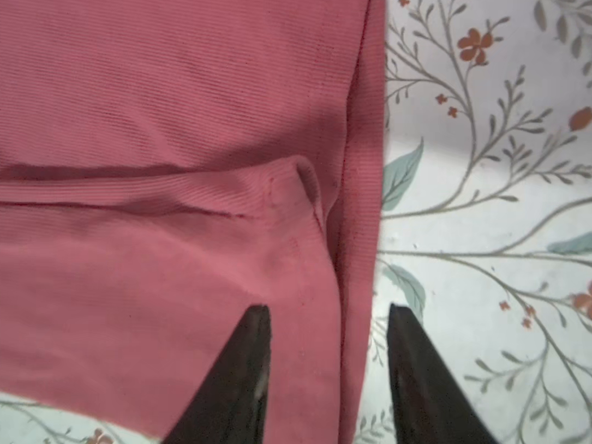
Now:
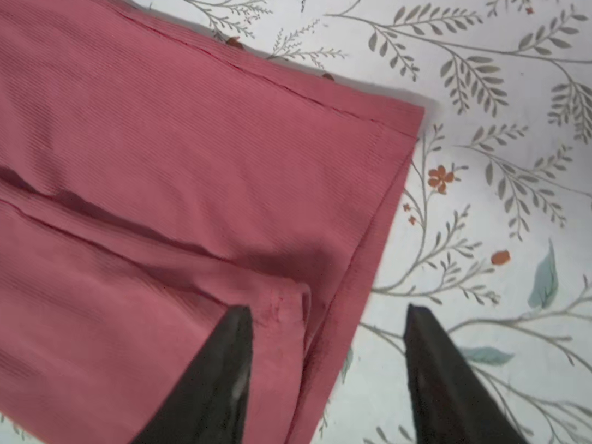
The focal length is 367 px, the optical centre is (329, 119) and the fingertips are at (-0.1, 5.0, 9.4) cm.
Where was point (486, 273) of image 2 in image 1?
[566, 145]
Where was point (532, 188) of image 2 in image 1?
out of view
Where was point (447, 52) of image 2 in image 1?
out of view
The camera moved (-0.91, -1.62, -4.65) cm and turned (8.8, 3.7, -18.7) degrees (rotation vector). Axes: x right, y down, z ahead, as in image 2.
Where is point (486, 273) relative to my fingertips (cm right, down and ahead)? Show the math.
Match in image 1: (566, 145)
Lens distortion: small
Corrected for the turn = (566, 145) rotated by (-8.8, -3.7, 18.7) degrees = (513, 271)
Shift in x = 513 − 486 = 27 px
Pixels from centre = 513 − 329 = 184 px
Depth = (focal length × move right − pixels from centre × move ahead) / shift = (367 × (-0.91) − 184 × (-4.65)) / 27 = (-333.97 − (-855.6)) / 27 = 521.63 / 27 = 19.3 cm
Right of the camera ≈ 8.2 cm
Down from the camera ≈ 7.6 cm
Offset = (right, down, depth) − fingertips = (8.2, 7.6, 19.3) − (-0.1, 5.0, 9.4) = (8.3, 2.6, 9.9) cm
Between the fingers? no
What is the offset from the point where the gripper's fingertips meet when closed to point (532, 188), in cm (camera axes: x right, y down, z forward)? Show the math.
Match in image 1: out of view, so can't triangulate
Estimated depth ≈ 19.1 cm
Right of the camera ≈ 10.6 cm
Down from the camera ≈ 3.4 cm
Offset = (right, down, depth) − fingertips = (10.6, 3.4, 19.1) − (-0.1, 5.0, 9.4) = (10.7, -1.6, 9.7) cm
Between the fingers? no
